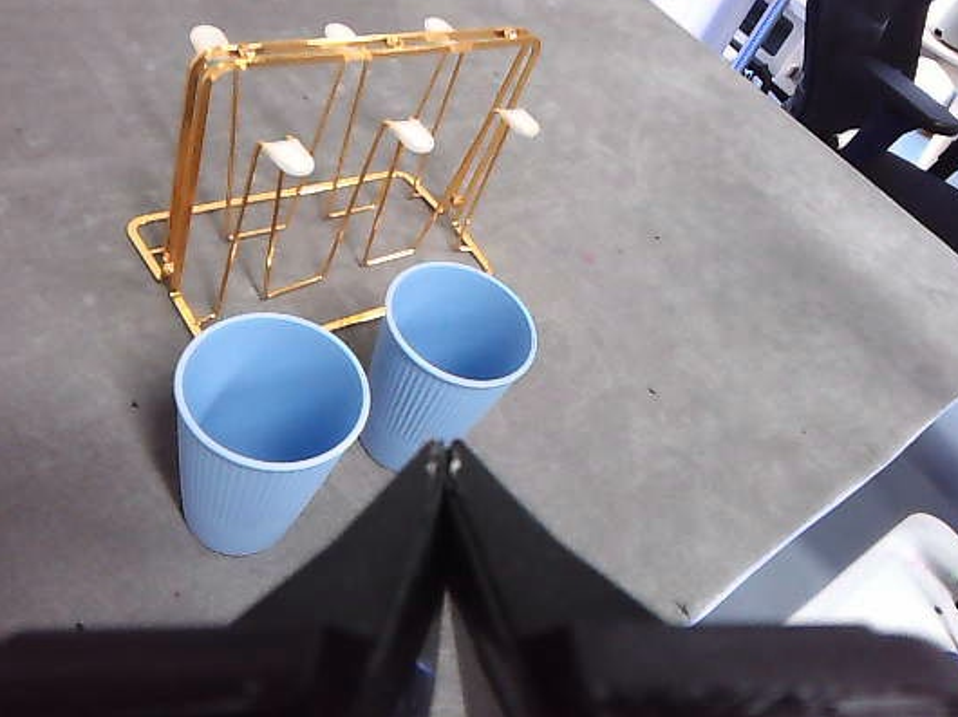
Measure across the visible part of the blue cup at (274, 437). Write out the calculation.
Actual size ≈ 10.7 cm
Edge pixels: (266, 313), (281, 534)
Size in the image = √((281 - 266)² + (534 - 313)²) = 222 px
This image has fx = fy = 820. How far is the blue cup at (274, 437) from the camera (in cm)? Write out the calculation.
Depth = focal length · actual size / size in the image = 820 · 10.7 / 222 = 39.5 cm
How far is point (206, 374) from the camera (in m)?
0.375
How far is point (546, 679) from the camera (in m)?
0.063
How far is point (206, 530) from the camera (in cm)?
39.2
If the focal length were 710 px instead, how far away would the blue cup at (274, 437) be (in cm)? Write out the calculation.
Depth = focal length · actual size / size in the image = 710 · 10.7 / 222 = 34.2 cm
